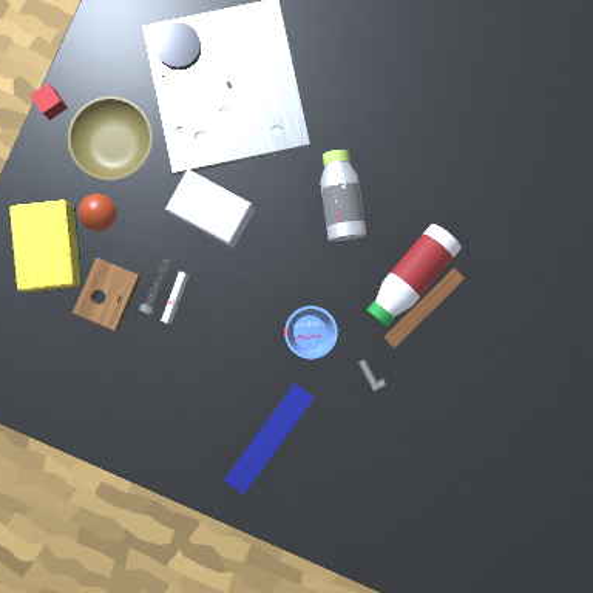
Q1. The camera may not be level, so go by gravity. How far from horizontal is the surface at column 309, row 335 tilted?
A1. 0°

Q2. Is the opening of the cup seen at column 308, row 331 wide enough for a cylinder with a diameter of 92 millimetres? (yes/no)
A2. no

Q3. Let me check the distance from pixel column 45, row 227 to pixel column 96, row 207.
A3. 62 millimetres

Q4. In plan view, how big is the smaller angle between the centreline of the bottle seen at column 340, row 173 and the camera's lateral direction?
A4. 82°

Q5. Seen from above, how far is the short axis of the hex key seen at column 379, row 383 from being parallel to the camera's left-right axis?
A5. 27°

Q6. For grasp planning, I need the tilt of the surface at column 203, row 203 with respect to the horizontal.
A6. 0°

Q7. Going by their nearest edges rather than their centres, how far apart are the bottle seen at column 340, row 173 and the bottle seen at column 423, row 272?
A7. 48 millimetres

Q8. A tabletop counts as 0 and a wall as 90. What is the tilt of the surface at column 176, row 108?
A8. 0°

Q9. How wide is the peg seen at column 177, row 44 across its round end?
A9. 52 millimetres

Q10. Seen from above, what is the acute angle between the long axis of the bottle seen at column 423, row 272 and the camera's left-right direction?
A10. 50°

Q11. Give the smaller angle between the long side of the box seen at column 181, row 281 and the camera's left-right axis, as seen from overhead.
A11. 70°

